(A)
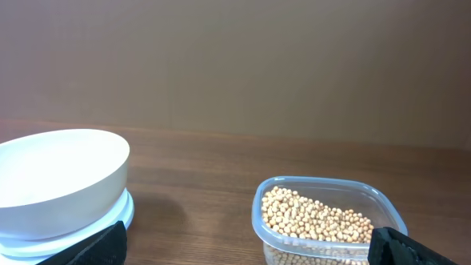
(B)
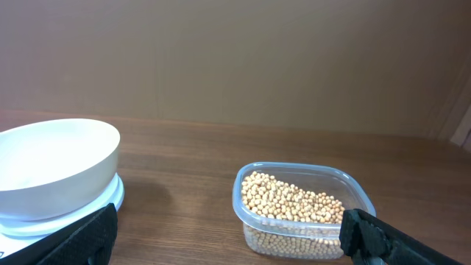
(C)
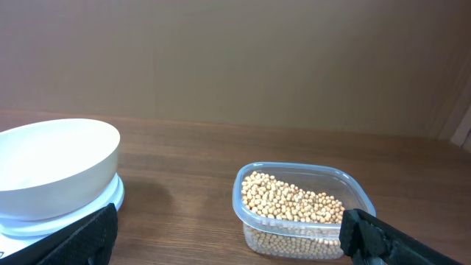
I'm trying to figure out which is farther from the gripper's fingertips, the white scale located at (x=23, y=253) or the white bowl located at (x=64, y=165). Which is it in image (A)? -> The white bowl
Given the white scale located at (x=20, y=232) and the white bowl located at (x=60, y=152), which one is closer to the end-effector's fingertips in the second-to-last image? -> The white scale
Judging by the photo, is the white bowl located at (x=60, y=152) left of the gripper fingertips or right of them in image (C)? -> Left
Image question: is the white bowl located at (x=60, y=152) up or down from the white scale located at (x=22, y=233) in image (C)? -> Up
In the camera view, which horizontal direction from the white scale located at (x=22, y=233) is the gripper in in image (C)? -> Right
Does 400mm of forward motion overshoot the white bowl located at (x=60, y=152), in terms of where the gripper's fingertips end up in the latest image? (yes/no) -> Yes
